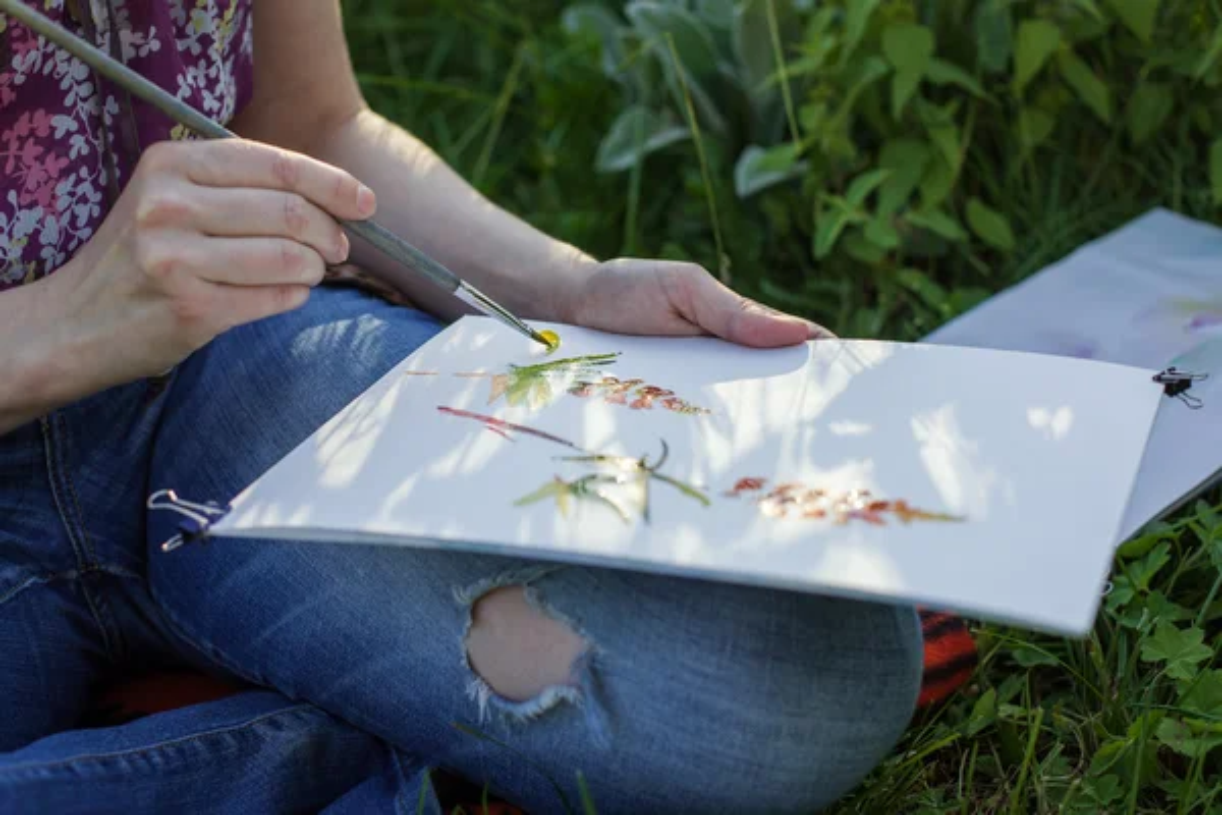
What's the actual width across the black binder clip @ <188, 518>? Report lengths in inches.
0.7 in.
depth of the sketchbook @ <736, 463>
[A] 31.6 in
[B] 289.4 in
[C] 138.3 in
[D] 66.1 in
A
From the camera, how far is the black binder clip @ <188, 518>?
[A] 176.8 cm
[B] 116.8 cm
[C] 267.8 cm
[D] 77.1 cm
D
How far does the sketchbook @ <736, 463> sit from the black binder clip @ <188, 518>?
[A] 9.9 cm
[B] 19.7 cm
B
